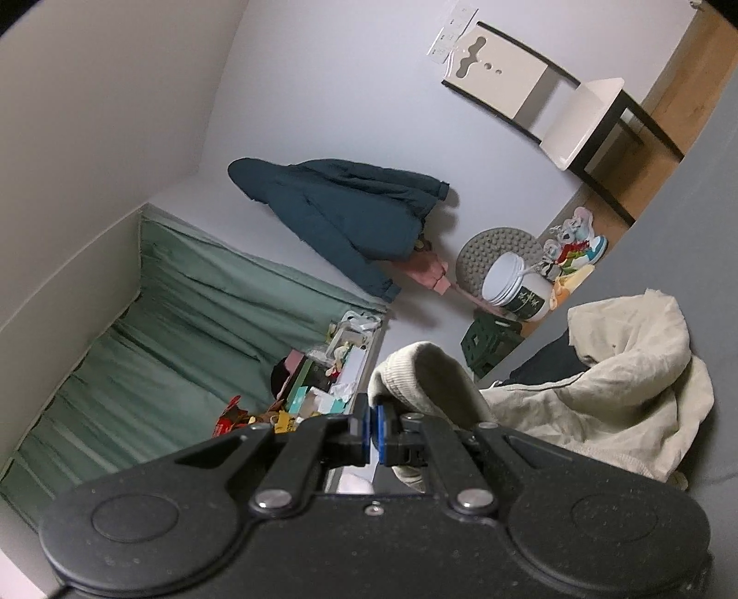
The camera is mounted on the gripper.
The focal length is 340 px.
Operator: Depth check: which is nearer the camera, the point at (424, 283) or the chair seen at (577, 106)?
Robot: the chair seen at (577, 106)
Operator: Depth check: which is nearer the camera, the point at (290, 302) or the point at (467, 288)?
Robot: the point at (290, 302)
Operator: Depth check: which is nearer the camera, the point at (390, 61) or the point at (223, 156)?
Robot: the point at (390, 61)
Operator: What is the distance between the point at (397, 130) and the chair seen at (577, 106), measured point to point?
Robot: approximately 0.83m
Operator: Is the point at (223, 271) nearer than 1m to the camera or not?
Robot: no
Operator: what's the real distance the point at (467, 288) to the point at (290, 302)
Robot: approximately 0.94m
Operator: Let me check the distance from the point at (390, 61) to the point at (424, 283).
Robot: approximately 1.06m
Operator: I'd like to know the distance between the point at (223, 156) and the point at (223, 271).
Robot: approximately 0.72m
